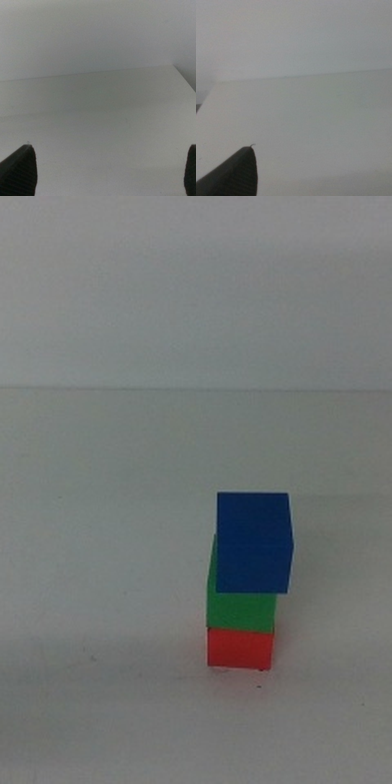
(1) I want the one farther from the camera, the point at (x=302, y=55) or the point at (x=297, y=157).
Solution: point at (x=302, y=55)
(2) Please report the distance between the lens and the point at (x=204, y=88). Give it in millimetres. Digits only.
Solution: 651
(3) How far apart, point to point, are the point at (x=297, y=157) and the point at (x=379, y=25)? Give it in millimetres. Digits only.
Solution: 378
